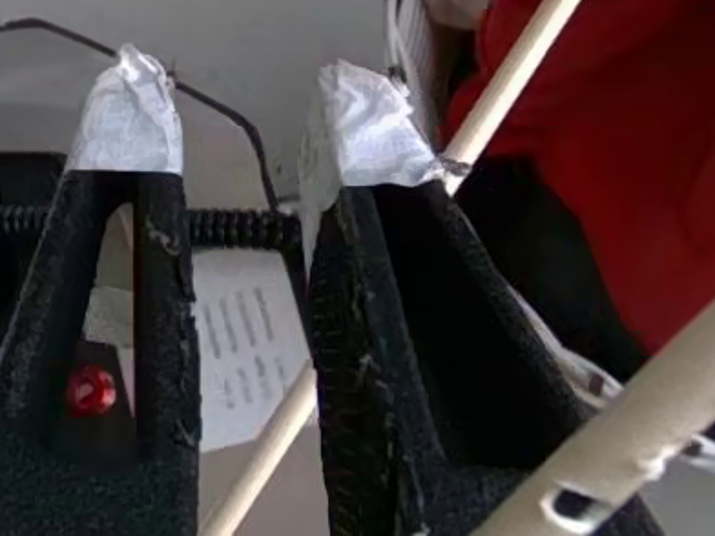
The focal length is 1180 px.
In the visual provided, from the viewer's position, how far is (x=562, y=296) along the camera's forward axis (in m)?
0.535

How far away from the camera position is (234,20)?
901 millimetres

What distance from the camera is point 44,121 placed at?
0.634 m

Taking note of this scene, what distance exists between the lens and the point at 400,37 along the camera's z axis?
1.850 feet
